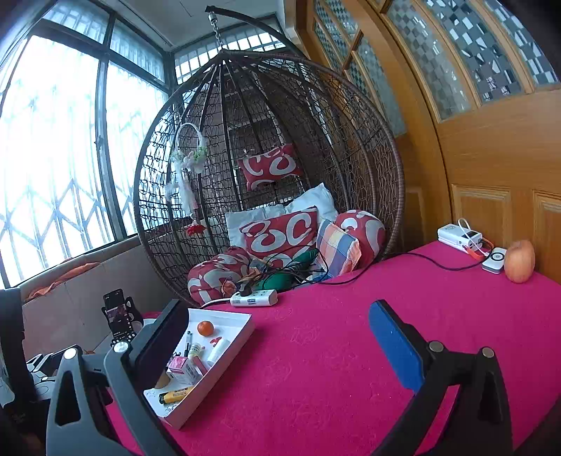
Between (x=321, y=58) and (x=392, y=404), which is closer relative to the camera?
(x=392, y=404)

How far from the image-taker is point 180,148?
85.8 cm

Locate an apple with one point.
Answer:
(519,261)

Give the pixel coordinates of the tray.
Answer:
[224, 365]

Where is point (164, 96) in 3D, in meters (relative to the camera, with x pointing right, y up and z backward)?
(-1.062, 1.312, -1.496)

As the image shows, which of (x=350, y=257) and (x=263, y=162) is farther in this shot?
(x=263, y=162)

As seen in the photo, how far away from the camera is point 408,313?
1.123 ft

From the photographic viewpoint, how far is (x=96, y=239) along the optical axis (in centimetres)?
76.4

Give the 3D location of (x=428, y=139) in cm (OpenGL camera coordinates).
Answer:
(46.9, 30.5, -50.2)

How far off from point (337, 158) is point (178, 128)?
78.1 centimetres

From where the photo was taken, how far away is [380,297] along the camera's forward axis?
430 mm

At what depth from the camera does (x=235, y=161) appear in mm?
1141

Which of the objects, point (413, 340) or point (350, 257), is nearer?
point (413, 340)

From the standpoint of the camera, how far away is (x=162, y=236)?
79.9 cm

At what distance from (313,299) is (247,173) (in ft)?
2.674

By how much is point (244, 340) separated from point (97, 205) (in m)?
0.985

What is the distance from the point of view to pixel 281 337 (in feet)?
1.357

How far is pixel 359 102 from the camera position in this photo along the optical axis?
0.640 meters

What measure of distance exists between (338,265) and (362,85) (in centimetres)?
84.1
